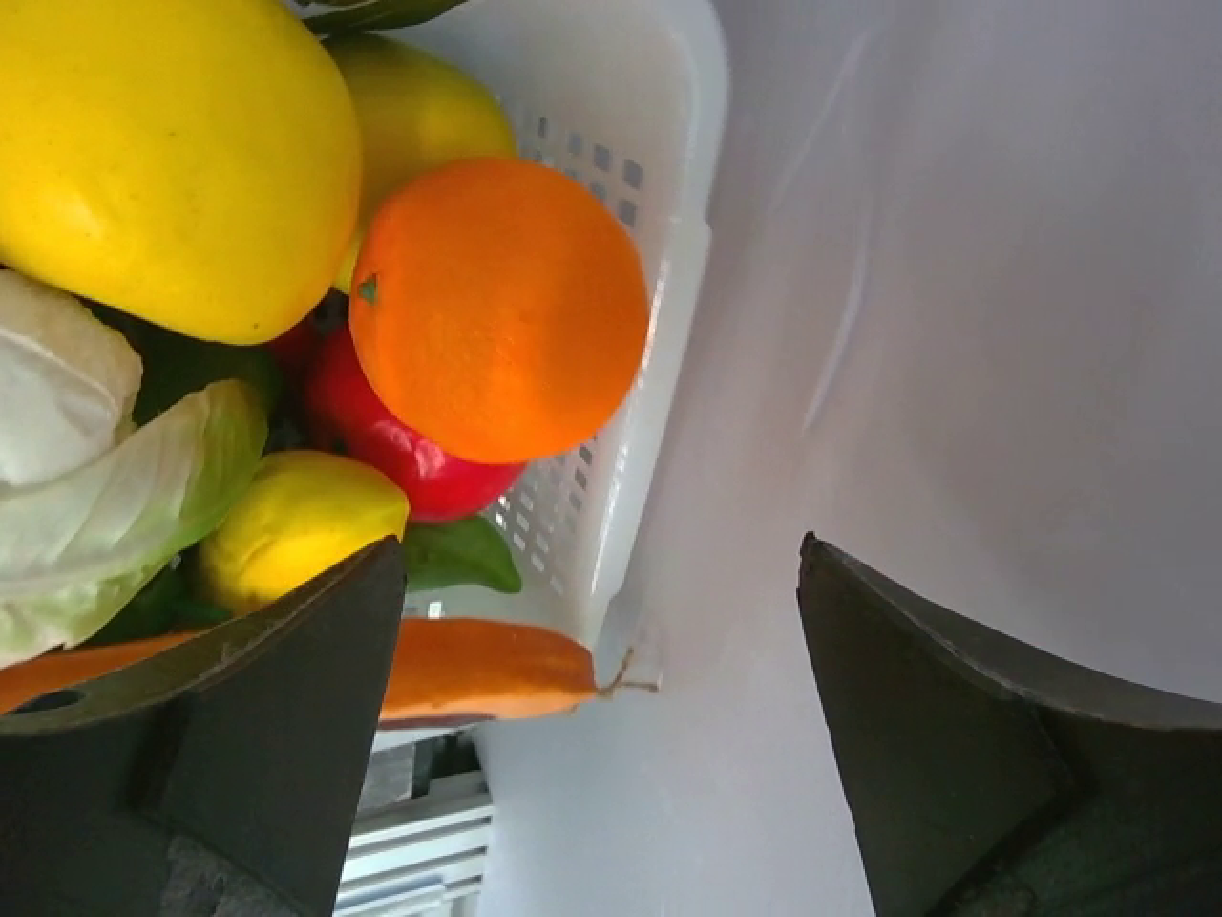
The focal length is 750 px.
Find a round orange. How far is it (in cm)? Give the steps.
Location: (499, 304)
Opposite edges: (499, 159), (499, 463)
Size in the image = 463 − 159 = 304 px
True size ≈ 7.1 cm
Depth = focal length × true size / size in the image = 750 × 7.1 / 304 = 17.5 cm
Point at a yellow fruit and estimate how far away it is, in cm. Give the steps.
Location: (312, 507)
Opposite edges: (196, 565), (381, 473)
Size in the image = √((381 − 196)² + (565 − 473)²) = 207 px
True size ≈ 5.4 cm
Depth = focal length × true size / size in the image = 750 × 5.4 / 207 = 19.6 cm
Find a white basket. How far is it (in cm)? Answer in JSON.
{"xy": [608, 86], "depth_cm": 18.4}
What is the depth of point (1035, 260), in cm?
13.3
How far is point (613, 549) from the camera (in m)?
0.259
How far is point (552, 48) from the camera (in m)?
0.189
